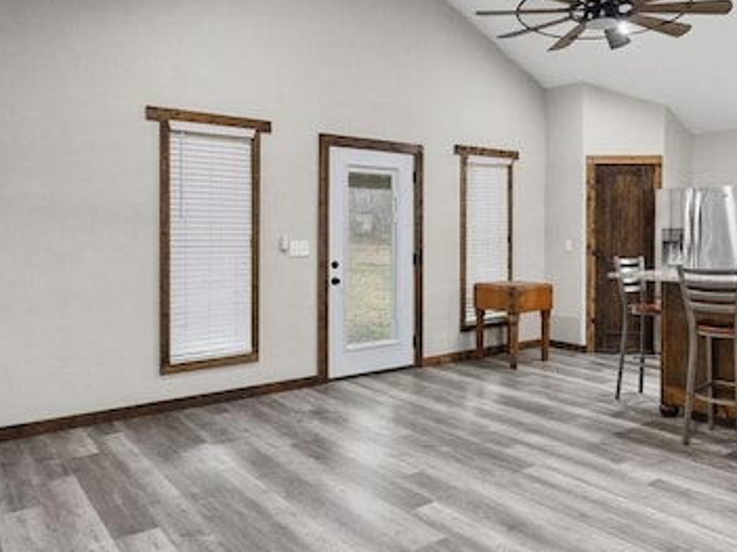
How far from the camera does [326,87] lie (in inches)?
237

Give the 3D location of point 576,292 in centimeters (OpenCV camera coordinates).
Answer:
(225, 18, 730)

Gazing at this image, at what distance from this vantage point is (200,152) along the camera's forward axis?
537 cm

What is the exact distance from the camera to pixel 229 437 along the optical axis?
14.8 feet

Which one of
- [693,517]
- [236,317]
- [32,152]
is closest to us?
[693,517]

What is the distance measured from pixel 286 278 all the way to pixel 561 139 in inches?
140

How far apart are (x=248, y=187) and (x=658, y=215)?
4118 mm

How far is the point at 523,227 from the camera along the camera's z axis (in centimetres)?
744

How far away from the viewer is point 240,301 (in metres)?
5.57

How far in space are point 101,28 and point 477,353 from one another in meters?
4.27

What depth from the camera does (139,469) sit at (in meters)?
3.95

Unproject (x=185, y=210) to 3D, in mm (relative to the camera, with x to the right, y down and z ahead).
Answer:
(-1297, -466, 5303)

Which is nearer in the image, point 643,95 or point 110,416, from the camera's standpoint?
point 110,416

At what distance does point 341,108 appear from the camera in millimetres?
6111

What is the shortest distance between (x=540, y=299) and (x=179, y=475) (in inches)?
157

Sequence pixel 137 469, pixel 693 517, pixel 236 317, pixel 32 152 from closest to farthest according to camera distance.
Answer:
pixel 693 517 → pixel 137 469 → pixel 32 152 → pixel 236 317

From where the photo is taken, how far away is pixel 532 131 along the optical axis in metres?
7.50

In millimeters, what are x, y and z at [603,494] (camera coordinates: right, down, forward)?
(1138, 1056, 3214)

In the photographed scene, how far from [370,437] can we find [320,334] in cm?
175

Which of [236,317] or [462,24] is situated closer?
[236,317]

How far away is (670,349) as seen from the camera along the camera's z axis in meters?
4.53

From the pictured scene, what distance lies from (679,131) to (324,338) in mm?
4563

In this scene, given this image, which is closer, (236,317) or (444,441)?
(444,441)
